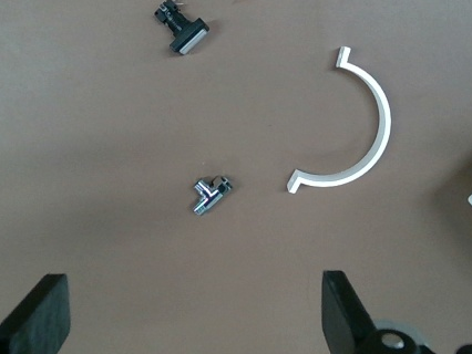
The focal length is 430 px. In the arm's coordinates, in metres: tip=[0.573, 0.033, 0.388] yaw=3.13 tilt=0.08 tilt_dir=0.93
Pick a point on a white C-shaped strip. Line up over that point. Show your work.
White C-shaped strip: pixel (301, 178)
Where the gripper would land: (231, 120)
Error right in the image ≈ 0.089 m
Error up in the image ≈ -0.073 m
Image right, in the arm's axes = (cos(yaw), sin(yaw)) = (cos(3.13), sin(3.13)) = (-1.000, 0.012)
Image up, in the arm's axes = (-sin(yaw), cos(yaw)) = (-0.012, -1.000)
Move = error right × image right + error up × image up = 0.089 × (-1.000, 0.012) + (-0.073) × (-0.012, -1.000) = (-0.088, 0.074) m
Goal = tip + move = (0.573, 0.033) + (-0.088, 0.074) = (0.485, 0.107) m
Distance to move = √((-0.088)² + 0.074²) = 0.115 m
Lined up before the move (within 0.02 m)? 0.115 ≥ 0.02, so no
